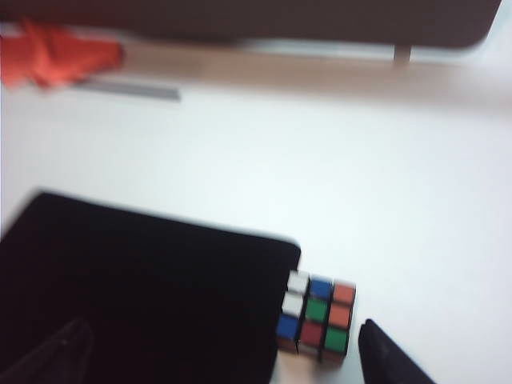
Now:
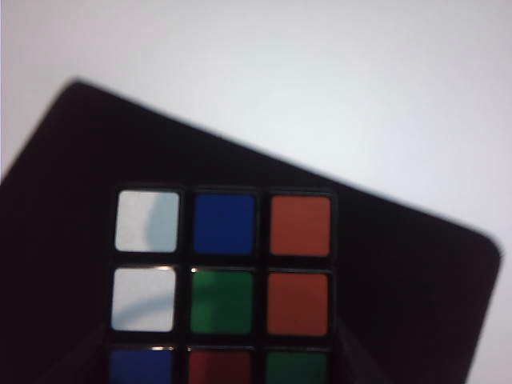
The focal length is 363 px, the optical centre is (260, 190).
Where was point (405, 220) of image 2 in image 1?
[244, 238]
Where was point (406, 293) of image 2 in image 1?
[246, 280]
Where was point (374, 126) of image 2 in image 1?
[226, 189]
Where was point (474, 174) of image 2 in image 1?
[284, 206]
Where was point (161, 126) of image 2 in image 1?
[91, 209]
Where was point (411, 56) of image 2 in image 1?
[248, 149]
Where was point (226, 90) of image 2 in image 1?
[136, 182]
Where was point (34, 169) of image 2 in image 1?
[1, 249]
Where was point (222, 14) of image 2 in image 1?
[134, 141]
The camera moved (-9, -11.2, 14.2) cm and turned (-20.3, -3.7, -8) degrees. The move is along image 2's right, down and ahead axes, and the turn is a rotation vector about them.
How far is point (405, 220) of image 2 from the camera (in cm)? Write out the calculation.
Same point in image 1: (244, 238)
Lens distortion: small
Without the rotation = (244, 238) rotated by (20.3, 3.7, 8) degrees = (270, 107)
Disparity in x = 270 - 405 = -135 px
Pixels from centre = 270 - 260 = 10 px
Depth = (focal length * move right - pixels from centre * move ahead) / disparity = (363 * (-9) - 10 * 14.2) / (-135) = (-3267 - 142) / (-135) = -3409 / (-135) = 25.3 cm
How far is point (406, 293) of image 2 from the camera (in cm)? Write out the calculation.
Same point in image 1: (246, 280)
Lens distortion: small
Without the rotation = (246, 280) rotated by (20.3, 3.7, 8) degrees = (266, 149)
Disparity in y = 149 - 293 = -144 px
Pixels from centre = 149 - 190 = -41 px
Depth = (focal length * move down - pixels from centre * move ahead) / disparity = (363 * (-11.2) - (-41) * 14.2) / (-144) = (-4065.6 - (-582.2)) / (-144) = -3483.4 / (-144) = 24.2 cm
